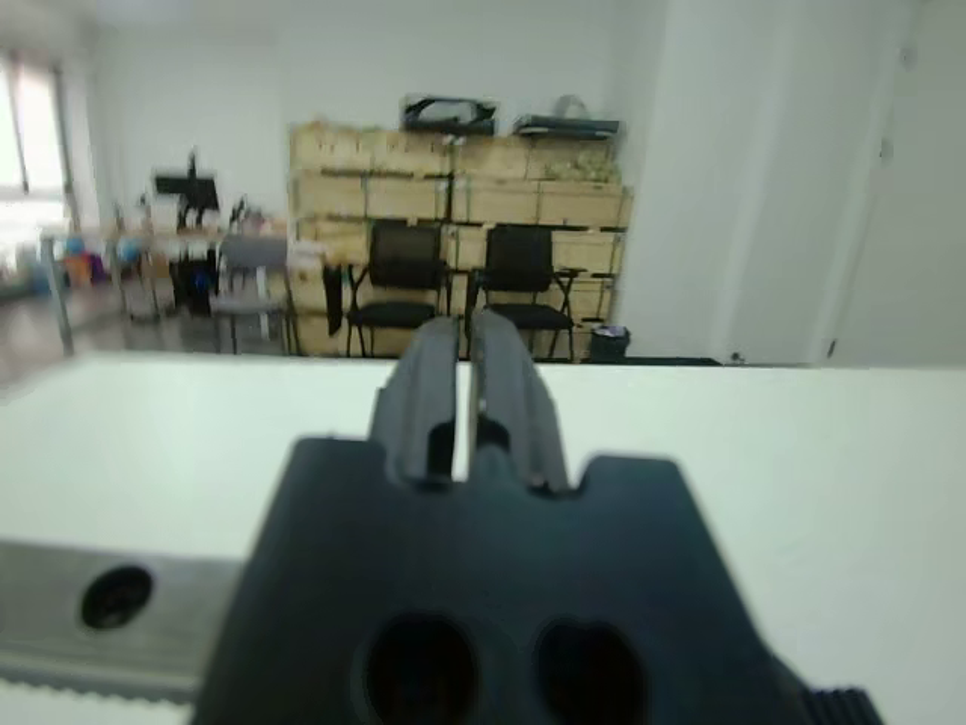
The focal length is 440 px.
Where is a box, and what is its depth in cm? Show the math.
Location: (480, 200)
Opposite edges: (453, 198), (537, 204)
Size in the image = √((537 − 453)² + (204 − 198)²) = 84 px
True size ≈ 53.0 cm
Depth = focal length × true size / size in the image = 440 × 53.0 / 84 = 277.6 cm
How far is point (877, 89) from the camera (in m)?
2.236
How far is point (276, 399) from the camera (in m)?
0.507
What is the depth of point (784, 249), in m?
2.535
